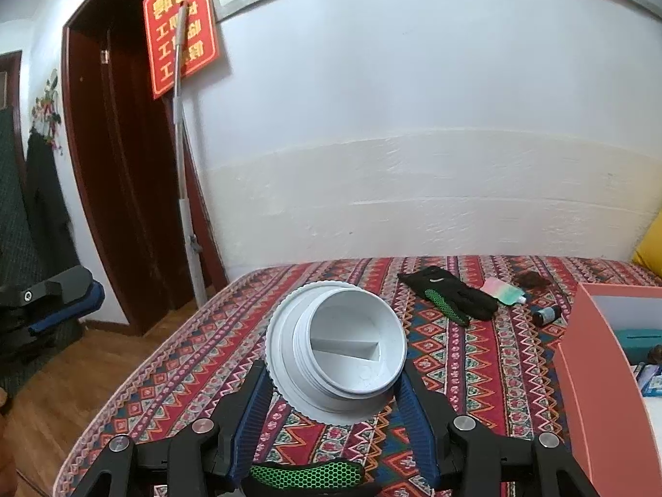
deeper object, the woven cloth at (485, 364) vs the white ribbed plastic lid at (337, 350): the woven cloth
grip width for the white ribbed plastic lid at (337, 350): 5.0 centimetres
distance camera to the black glove at (312, 496): 21.1 centimetres
